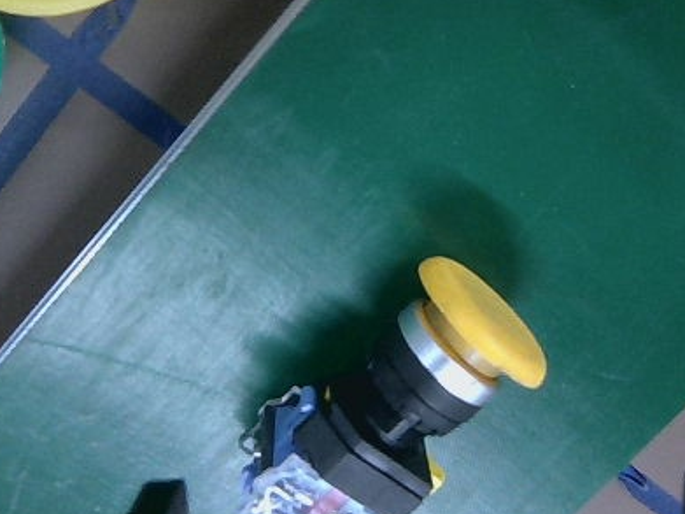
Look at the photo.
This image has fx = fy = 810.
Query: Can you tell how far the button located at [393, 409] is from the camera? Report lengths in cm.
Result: Approximately 19.7 cm.
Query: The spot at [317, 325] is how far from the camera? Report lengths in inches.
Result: Maybe 8.0 in.
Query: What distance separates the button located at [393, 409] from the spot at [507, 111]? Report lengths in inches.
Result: roughly 3.0 in
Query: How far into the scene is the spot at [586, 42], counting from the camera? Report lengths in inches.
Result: 7.2 in or so.
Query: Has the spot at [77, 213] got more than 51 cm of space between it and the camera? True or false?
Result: false
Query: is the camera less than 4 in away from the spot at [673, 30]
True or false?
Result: false
